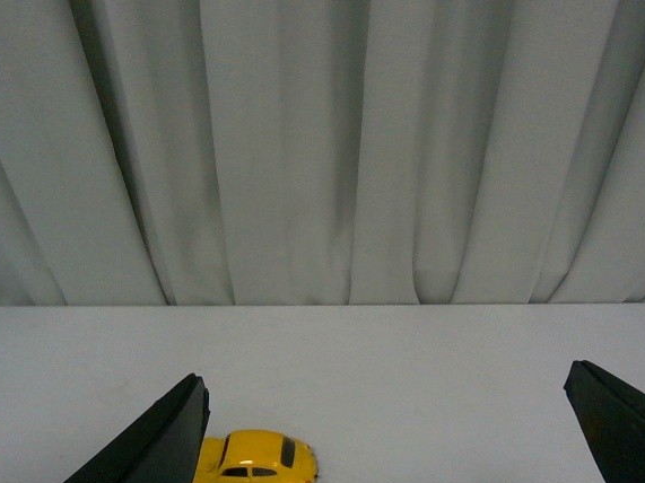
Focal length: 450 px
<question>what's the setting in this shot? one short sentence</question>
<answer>A plain pale tabletop in front of a grey curtain.</answer>
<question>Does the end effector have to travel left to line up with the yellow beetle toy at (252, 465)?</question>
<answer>Yes</answer>
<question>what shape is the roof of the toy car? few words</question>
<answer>rounded, dome-like</answer>
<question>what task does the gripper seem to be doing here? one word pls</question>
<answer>Grasping</answer>
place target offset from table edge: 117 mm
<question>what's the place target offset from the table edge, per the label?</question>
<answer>117 mm</answer>
